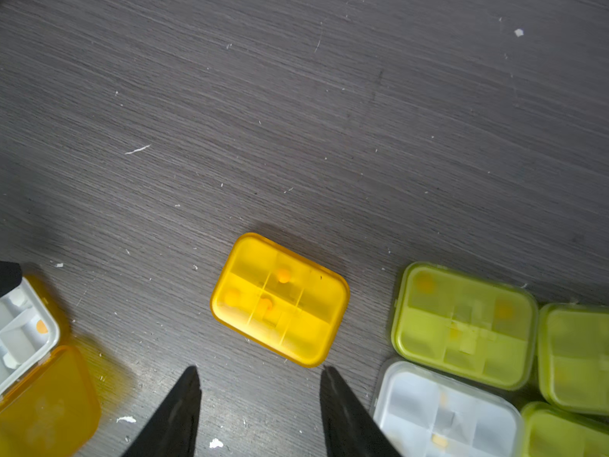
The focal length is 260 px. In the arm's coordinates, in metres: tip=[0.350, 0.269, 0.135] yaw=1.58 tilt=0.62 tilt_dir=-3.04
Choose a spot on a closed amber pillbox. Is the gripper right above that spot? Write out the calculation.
Closed amber pillbox: at (279, 297)
Spot straight below the gripper: (279, 325)
Error right in the image ≈ 0.000 m
Error up in the image ≈ 0.019 m
Image right, in the arm's axes = (cos(yaw), sin(yaw)) = (cos(1.58), sin(1.58)) = (-0.009, 1.000)
Image up, in the arm's axes = (-sin(yaw), cos(yaw)) = (-1.000, -0.009)
Move = error right × image right + error up × image up = 0.000 × (-0.009, 1.000) + 0.019 × (-1.000, -0.009) = (-0.019, 0.000) m
Target = tip + move = (0.350, 0.269) + (-0.019, 0.000) = (0.331, 0.269) m
Distance to move = √((-0.019)² + 0.000²) = 0.019 m
Lined up (within 0.02 m)? 0.019 < 0.02, so yes
